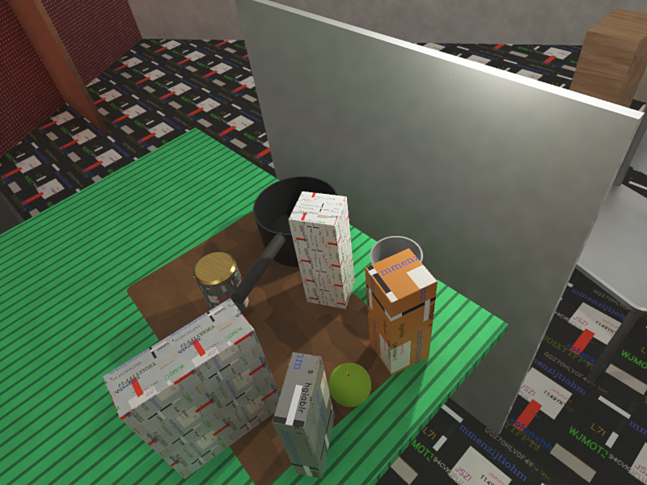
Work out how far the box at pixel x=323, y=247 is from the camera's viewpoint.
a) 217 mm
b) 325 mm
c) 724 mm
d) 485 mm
c

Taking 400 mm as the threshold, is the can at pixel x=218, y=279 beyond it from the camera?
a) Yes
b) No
a

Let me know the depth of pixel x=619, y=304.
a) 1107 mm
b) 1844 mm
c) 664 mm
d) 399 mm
b

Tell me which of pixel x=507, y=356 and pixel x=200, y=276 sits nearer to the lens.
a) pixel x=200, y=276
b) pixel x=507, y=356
a

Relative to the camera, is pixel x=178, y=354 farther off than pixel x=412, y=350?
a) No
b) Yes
a

